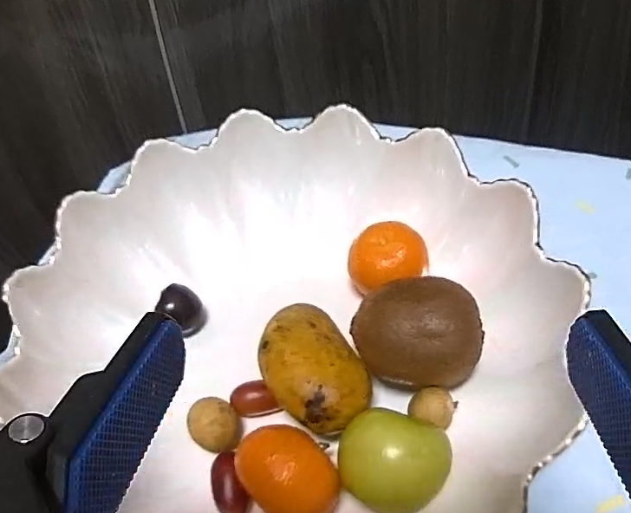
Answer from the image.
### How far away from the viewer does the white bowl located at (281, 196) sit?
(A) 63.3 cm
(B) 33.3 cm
(B) 33.3 cm

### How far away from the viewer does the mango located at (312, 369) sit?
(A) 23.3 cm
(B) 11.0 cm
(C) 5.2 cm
(A) 23.3 cm

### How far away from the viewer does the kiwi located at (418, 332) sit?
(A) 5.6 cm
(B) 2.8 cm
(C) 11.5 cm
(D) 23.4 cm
(D) 23.4 cm

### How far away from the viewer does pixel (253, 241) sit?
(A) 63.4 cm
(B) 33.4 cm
(B) 33.4 cm

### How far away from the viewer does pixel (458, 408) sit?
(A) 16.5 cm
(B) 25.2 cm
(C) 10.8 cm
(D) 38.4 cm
(B) 25.2 cm

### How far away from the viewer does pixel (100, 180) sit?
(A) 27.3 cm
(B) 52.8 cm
(B) 52.8 cm

